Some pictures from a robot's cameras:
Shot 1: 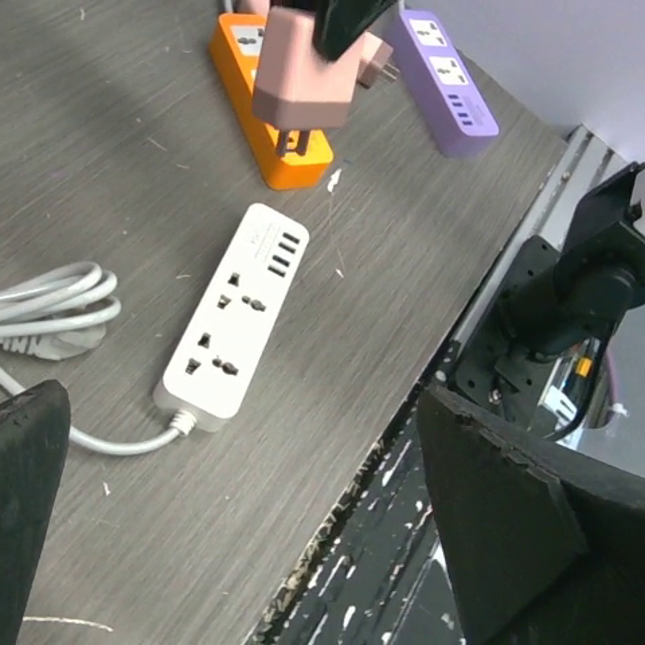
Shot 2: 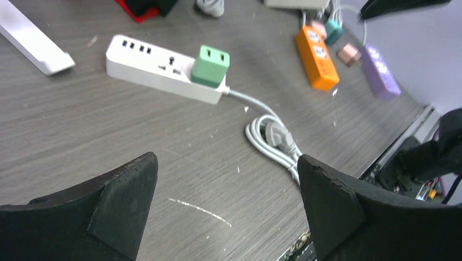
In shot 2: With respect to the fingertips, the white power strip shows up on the left side of the frame.
